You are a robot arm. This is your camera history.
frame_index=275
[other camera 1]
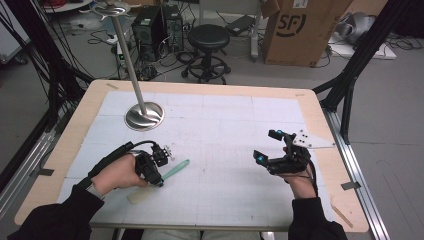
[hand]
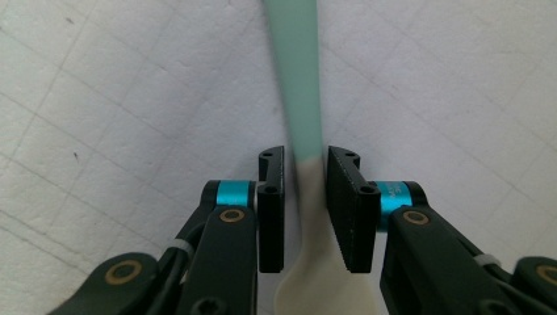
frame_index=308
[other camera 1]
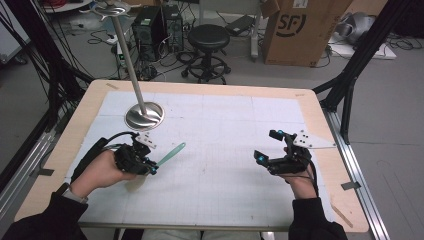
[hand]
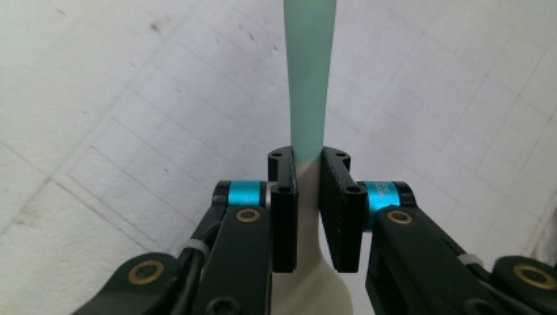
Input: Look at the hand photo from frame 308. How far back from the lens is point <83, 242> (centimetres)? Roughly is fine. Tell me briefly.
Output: Its depth is about 15 cm.
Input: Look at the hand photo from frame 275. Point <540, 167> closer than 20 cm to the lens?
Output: Yes.
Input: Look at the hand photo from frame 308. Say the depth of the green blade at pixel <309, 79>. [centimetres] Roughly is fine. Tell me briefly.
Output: 8 cm from the camera.
